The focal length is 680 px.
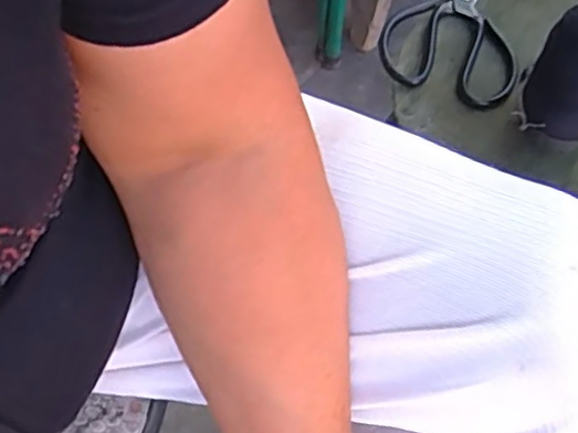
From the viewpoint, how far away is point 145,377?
367mm

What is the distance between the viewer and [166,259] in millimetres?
285

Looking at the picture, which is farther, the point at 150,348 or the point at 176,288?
the point at 150,348

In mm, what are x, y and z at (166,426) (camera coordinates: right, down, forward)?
(-117, 204, 674)

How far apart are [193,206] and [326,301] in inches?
2.76

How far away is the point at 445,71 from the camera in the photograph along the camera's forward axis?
22.76 inches

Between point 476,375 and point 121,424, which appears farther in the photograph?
point 121,424

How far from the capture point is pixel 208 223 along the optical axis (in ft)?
0.87

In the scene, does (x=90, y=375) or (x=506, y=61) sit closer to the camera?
(x=90, y=375)

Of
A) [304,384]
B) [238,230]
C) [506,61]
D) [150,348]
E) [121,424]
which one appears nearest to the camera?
[238,230]

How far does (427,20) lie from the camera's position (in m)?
0.60

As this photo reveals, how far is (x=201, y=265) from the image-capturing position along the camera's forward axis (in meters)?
0.28

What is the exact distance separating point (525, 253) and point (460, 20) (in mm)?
374

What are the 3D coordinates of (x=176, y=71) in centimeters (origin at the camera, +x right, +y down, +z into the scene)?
(-3.3, -4.3, 20.9)

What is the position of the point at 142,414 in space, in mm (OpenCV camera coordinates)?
(-84, 114, 404)

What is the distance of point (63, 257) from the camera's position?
276mm

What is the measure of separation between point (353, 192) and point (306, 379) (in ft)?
0.27

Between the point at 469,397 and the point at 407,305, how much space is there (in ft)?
0.16

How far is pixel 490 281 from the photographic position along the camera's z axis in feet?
0.91

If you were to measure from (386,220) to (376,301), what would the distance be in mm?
36

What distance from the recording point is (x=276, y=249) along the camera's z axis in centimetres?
26.4

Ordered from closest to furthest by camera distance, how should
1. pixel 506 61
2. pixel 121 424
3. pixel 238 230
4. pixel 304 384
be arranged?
pixel 238 230, pixel 304 384, pixel 121 424, pixel 506 61
